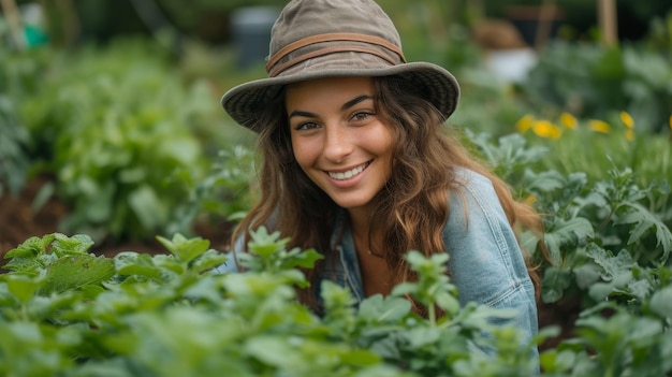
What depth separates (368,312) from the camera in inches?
60.6

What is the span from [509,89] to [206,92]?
2228 millimetres

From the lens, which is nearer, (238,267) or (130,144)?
(238,267)

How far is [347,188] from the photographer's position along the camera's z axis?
7.79 feet

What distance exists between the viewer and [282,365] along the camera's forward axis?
1.15 metres

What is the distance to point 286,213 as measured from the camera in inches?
106

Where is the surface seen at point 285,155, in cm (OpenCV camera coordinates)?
(-16, -10, 265)

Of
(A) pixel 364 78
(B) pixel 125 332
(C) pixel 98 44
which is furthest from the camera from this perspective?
(C) pixel 98 44

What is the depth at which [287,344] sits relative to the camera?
1.22 m

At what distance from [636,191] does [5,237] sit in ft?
9.22

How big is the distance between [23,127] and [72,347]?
3.72 metres

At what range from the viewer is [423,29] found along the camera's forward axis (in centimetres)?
898

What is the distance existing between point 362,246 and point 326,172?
39cm

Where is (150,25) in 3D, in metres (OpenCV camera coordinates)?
(-2.84, -2.51, 13.23)

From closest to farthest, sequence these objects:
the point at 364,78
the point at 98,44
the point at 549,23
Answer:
the point at 364,78
the point at 549,23
the point at 98,44

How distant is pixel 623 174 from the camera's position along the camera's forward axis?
7.67ft

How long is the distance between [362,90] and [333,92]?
81 mm

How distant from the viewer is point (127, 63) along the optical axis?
7551 millimetres

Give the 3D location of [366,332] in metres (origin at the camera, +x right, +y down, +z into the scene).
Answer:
(0.05, 0.25, 1.48)

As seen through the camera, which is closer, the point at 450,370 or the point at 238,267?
the point at 450,370

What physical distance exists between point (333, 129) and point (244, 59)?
8351mm

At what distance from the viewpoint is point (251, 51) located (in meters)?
10.3

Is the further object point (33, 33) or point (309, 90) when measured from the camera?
point (33, 33)
